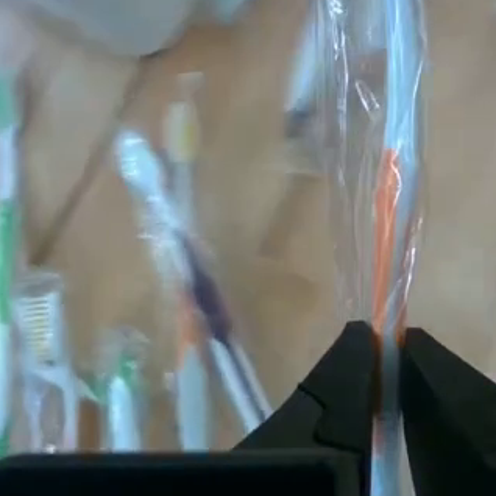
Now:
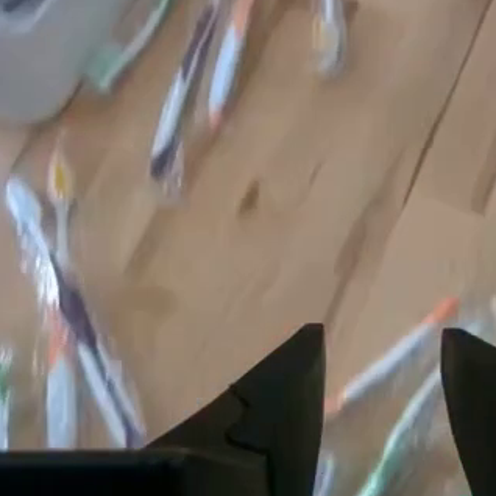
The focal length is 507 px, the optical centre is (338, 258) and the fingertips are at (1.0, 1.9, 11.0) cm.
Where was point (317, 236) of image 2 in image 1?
[482, 227]
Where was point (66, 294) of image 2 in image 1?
[196, 277]
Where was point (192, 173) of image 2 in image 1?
[336, 135]
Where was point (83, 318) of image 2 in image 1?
[216, 307]
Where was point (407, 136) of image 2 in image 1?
out of view
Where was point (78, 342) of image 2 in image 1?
[211, 333]
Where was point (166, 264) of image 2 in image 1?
[305, 248]
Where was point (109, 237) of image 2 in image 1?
[236, 204]
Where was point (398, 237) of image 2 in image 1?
out of view
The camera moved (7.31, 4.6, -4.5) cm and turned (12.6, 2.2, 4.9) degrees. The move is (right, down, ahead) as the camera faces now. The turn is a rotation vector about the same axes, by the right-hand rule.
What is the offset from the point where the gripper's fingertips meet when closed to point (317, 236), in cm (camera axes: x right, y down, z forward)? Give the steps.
Match in image 1: (482, 227)
Lens distortion: small
Without the rotation = (482, 227) rotated by (-12.6, -2.2, -4.9) degrees = (464, 327)
Parallax in x = 464 - 317 = 147 px
Pixels from centre = 464 - 338 = 126 px
Depth = (focal length · move right - pixels from centre · move ahead) / parallax = (507 · 7.31 - 126 · (-4.5)) / 147 = (3706.17 - (-567)) / 147 = 4273.17 / 147 = 29.1 cm
Right of the camera = (x - centre x) · depth / focal length = (317 - 338) · 29.1 / 507 = -1.2 cm
Down from the camera = (y - centre y) · depth / focal length = (236 - 258) · 29.1 / 507 = -1.3 cm
From the fingertips = (right, down, depth) - fingertips = (-1.2, -1.3, 29.1) - (1.0, 1.9, 11.0) = (-2.2, -3.2, 18.1) cm
Between the fingers? no
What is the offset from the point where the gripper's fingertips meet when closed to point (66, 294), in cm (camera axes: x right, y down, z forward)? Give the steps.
Match in image 1: (196, 277)
Lens distortion: small
Without the rotation = (196, 277) rotated by (-12.6, -2.2, -4.9) degrees = (176, 406)
Parallax in y = 406 - 294 = 112 px
Pixels from centre = 406 - 258 = 148 px
Depth = (focal length · move down - pixels from centre · move ahead) / parallax = (507 · 4.6 - 148 · (-4.5)) / 112 = (2332.2 - (-666)) / 112 = 2998.2 / 112 = 26.8 cm
Right of the camera = (x - centre x) · depth / focal length = (66 - 338) · 26.8 / 507 = -14.4 cm
Down from the camera = (y - centre y) · depth / focal length = (294 - 258) · 26.8 / 507 = 1.9 cm
From the fingertips = (right, down, depth) - fingertips = (-14.4, 1.9, 26.8) - (1.0, 1.9, 11.0) = (-15.4, 0.0, 15.8) cm
Between the fingers? no
